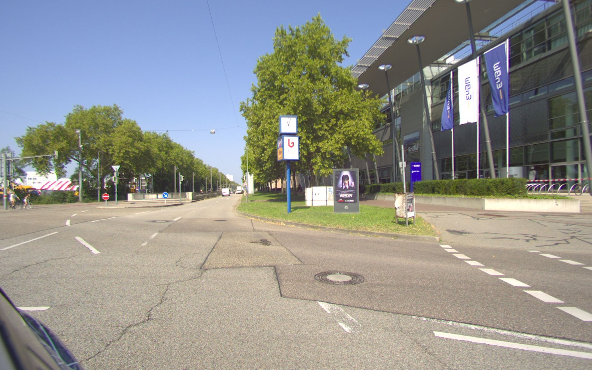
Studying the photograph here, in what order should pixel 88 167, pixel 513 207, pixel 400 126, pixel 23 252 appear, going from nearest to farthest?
pixel 23 252
pixel 513 207
pixel 400 126
pixel 88 167

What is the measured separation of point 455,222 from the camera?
12943 millimetres

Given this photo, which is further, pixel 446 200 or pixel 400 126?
pixel 400 126

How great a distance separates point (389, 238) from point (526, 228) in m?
5.09

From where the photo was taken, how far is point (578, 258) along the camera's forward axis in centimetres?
680

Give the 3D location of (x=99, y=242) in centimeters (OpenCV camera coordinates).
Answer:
(-529, 156, 849)

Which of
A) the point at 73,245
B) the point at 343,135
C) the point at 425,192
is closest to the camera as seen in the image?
the point at 73,245

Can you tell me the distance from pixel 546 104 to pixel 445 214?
2130cm

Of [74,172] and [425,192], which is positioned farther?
[74,172]

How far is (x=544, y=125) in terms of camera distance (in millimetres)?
28130

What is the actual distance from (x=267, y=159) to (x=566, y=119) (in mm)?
27623

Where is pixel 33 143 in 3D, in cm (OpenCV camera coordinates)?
(-3967, -603, 4727)

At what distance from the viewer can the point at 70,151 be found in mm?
48456

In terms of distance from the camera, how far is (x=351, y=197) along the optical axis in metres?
16.8

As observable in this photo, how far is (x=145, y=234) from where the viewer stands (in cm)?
1017

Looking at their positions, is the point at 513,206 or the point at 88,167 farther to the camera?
the point at 88,167

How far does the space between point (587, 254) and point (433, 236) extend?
3330 mm

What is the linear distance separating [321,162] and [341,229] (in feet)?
54.9

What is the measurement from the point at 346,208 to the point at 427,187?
11.8 metres

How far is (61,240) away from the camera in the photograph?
8526 mm

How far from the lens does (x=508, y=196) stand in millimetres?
17756

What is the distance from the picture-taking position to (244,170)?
5619 cm

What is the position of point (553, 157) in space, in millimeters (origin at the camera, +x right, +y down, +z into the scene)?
(29067, -2887, 34144)
